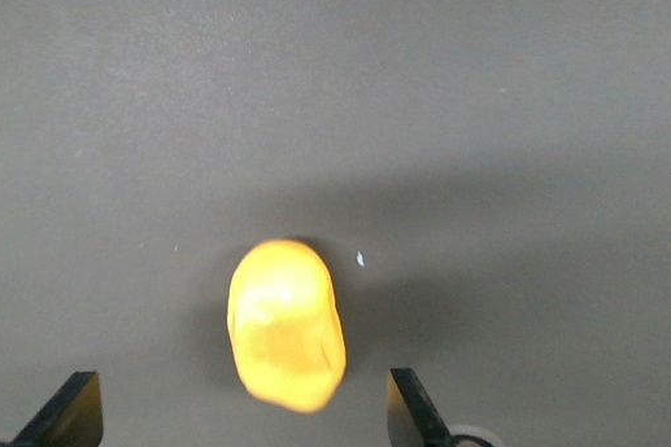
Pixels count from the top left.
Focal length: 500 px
sensor-to-potato distance (metres): 0.252
the potato span (metres): 0.092
the potato real width (metres): 0.057
